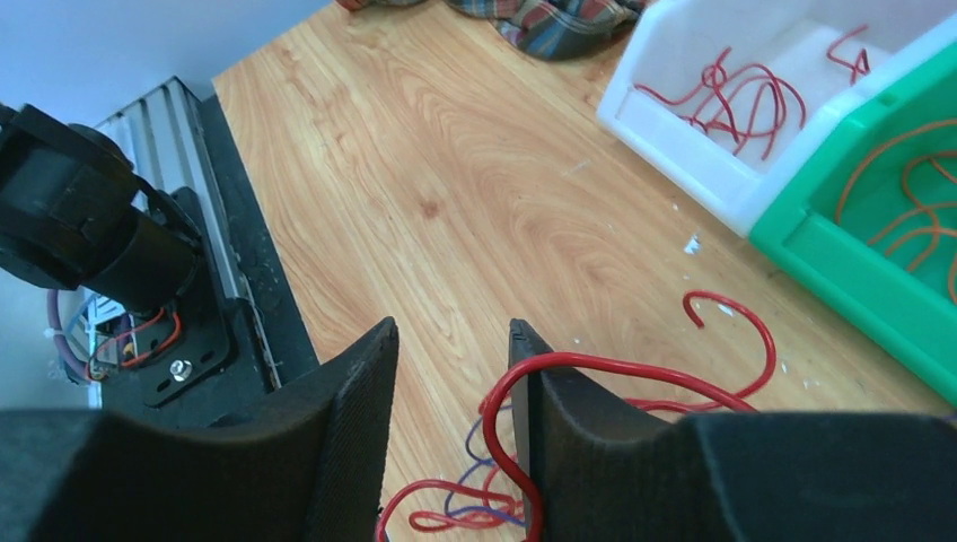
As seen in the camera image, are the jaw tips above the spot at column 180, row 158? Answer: no
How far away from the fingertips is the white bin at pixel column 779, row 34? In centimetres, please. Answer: 31.9
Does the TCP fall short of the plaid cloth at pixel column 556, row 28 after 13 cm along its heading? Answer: yes
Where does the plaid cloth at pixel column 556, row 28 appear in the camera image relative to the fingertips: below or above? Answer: above
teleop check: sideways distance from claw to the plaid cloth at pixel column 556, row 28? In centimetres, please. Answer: 6.9 to the right
